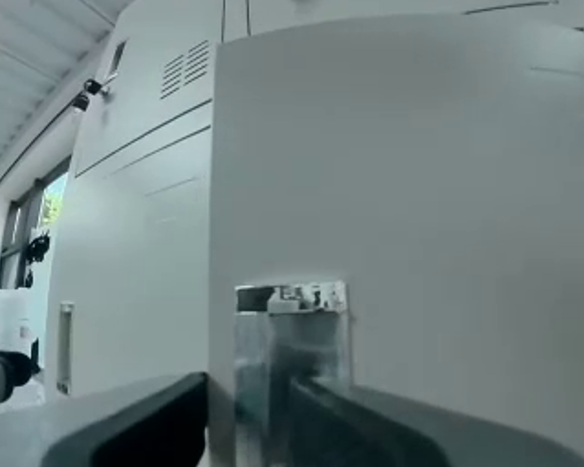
What's the camera's distance to the surface at column 112, row 182? No need to be exact.
Answer:
268 mm
What's the camera's distance to the surface at column 116, row 217? No need to be exact.
Answer:
249 mm
What's the camera's distance to the surface at column 114, row 65? No need to be exact.
Answer:
364 mm
What's the camera's distance to the surface at column 405, row 218? No need to be exact.
Answer:
143 mm
What's the camera's distance to the surface at column 114, row 266? No need to be exact.
Answer:
231 mm
What's the camera's distance to the surface at column 35, row 136? No need to be exact.
Answer:
1692 mm
Determine whether the surface at column 173, row 10 is positioned at a distance of less than 100 mm from the camera.
Answer:
no
How far is the surface at column 112, row 182 from the surface at column 405, row 218? No need to be exact.
Answer:
292 mm
